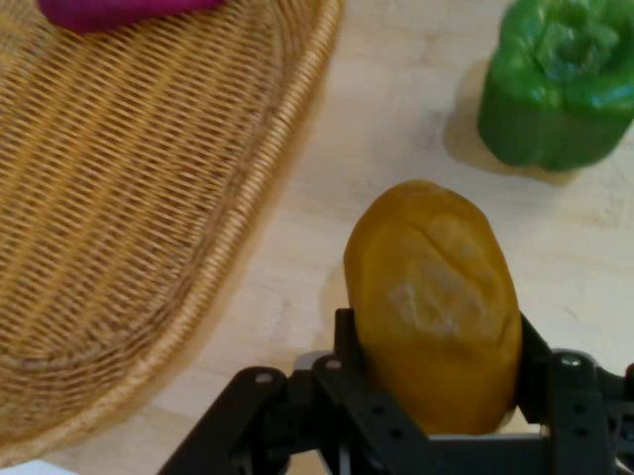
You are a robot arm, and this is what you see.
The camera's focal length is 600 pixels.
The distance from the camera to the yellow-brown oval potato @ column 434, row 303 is 15.1 cm.
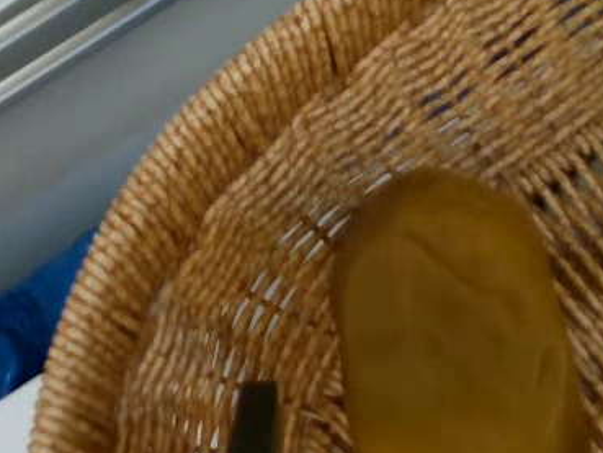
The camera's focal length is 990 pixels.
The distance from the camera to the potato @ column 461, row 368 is 20.9 cm.
